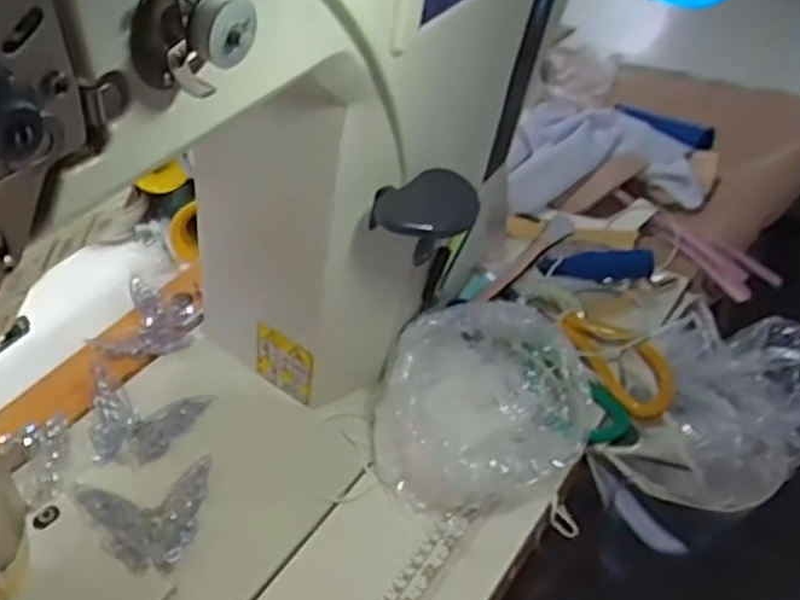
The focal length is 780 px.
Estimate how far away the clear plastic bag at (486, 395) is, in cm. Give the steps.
Edges: (373, 415), (600, 415)
True size ≈ 15.2 cm
Size in the image = 600 - 373 = 227 px
Depth = focal length × true size / size in the image = 780 × 15.2 / 227 = 52.2 cm
